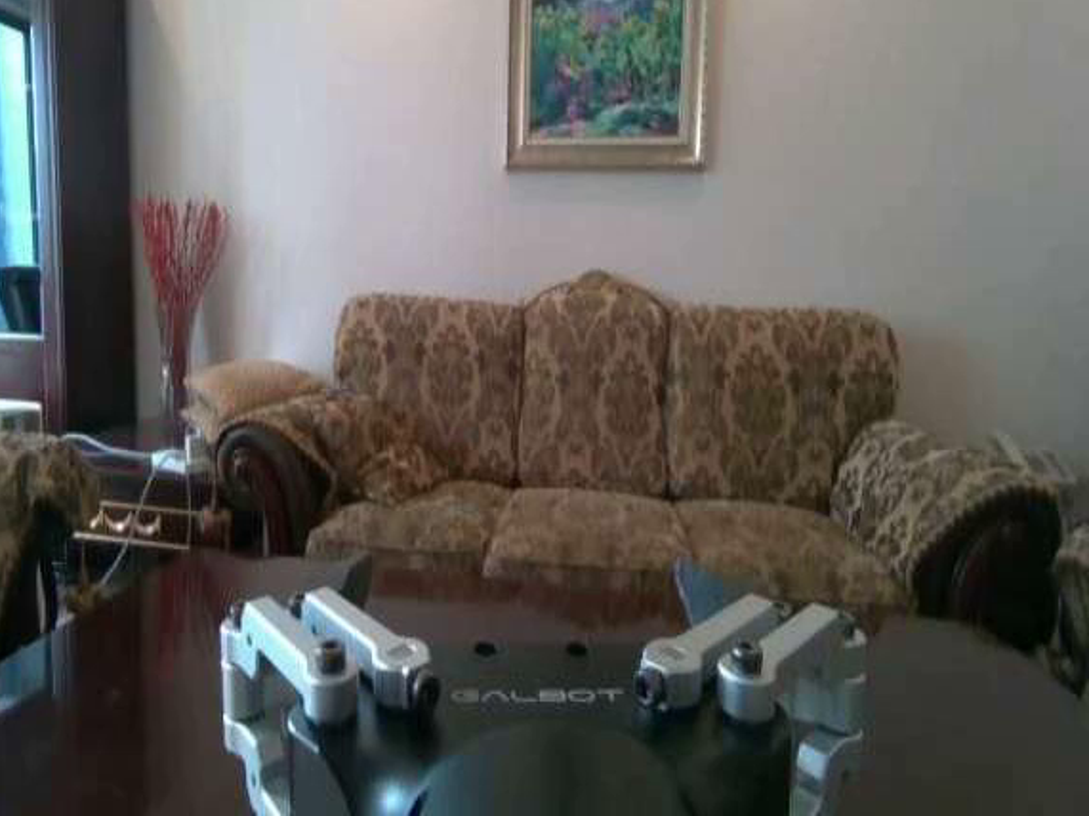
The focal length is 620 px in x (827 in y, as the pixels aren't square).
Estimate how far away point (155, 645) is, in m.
1.06
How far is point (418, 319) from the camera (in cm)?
242.5
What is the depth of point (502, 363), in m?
2.36
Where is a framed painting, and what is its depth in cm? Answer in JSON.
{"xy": [607, 25], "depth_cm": 249.8}
